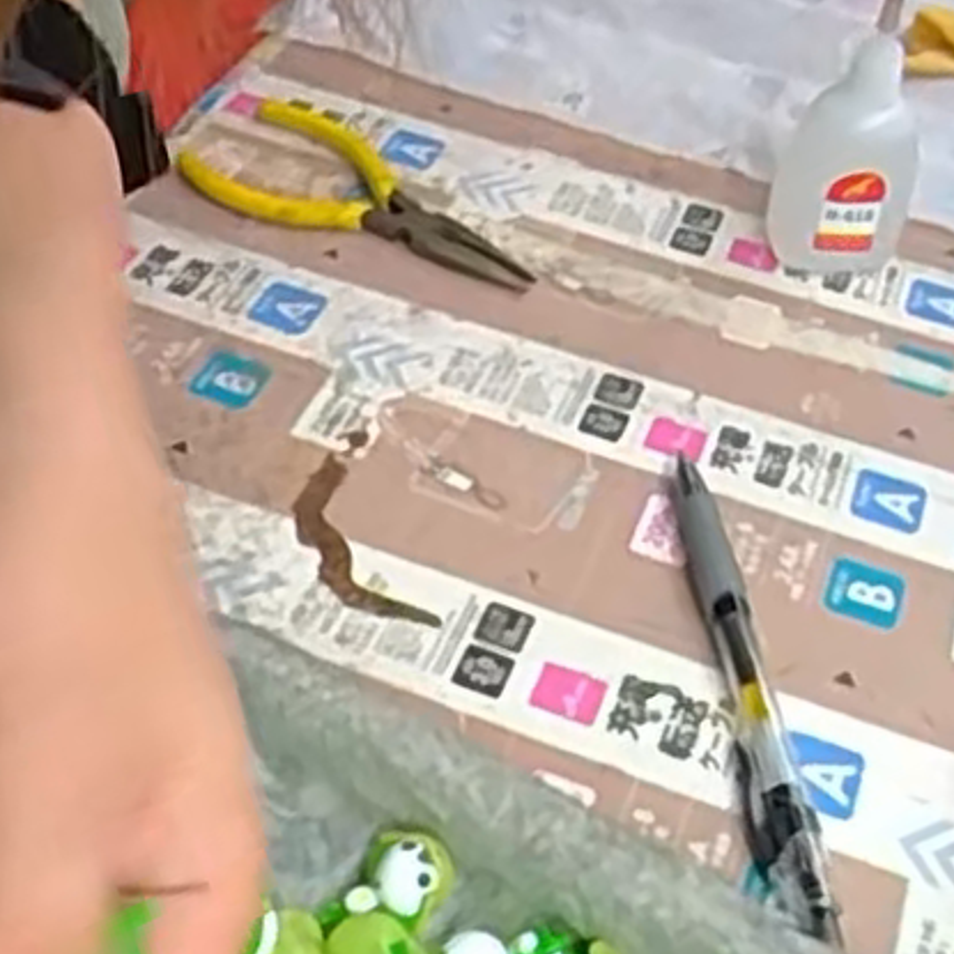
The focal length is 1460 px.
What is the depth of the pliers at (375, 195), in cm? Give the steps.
Edges: (177, 173), (529, 271)
True size across the line of sight ~ 12.5 cm
Apparent size = sqrt((529 - 177)**2 + (271 - 173)**2) = 365 px
Distance = focal length * true size / apparent size = 1460 * 12.5 / 365 = 50.0 cm
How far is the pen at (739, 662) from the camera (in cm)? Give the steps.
Edges: (699, 469), (798, 926)
True size across the line of sight ~ 11.7 cm
Apparent size = sqrt((798 - 699)**2 + (926 - 469)**2) = 468 px
Distance = focal length * true size / apparent size = 1460 * 11.7 / 468 = 36.5 cm
